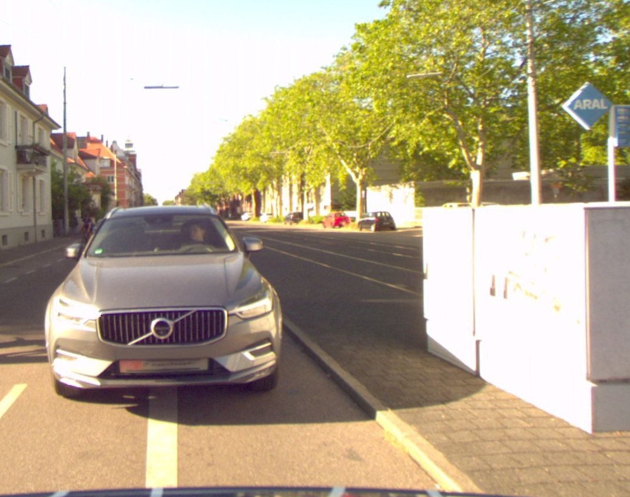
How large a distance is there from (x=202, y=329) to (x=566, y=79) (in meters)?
29.2

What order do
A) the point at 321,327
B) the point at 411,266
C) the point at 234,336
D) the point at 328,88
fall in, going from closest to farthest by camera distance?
the point at 234,336 → the point at 321,327 → the point at 411,266 → the point at 328,88

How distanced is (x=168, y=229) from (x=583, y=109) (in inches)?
1032

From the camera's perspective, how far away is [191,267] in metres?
5.14

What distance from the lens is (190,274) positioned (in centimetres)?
477

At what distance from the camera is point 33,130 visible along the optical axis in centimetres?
2611

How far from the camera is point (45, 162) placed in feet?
85.2

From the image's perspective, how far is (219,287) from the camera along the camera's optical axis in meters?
4.30

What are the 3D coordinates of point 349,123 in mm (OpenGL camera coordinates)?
(2003, 9347, -41982)

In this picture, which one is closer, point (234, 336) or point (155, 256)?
point (234, 336)

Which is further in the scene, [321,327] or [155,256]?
[321,327]

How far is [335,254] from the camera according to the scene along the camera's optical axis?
18.9 metres

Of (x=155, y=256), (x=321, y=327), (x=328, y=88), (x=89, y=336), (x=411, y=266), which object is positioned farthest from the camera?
(x=328, y=88)

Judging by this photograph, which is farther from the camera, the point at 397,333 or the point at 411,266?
the point at 411,266

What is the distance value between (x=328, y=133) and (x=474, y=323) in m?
46.6

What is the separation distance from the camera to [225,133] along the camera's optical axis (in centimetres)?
7732

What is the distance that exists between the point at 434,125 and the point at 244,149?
4115 cm

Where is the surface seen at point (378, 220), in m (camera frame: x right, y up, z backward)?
(3.97, 2.13, -42.49)

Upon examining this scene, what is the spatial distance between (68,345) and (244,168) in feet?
230

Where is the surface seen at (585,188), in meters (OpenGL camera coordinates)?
(18.77, 4.62, -47.25)

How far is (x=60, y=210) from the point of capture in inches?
1391

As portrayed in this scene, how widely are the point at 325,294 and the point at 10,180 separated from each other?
18731 millimetres

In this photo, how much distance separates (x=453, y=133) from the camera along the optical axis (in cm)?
3300
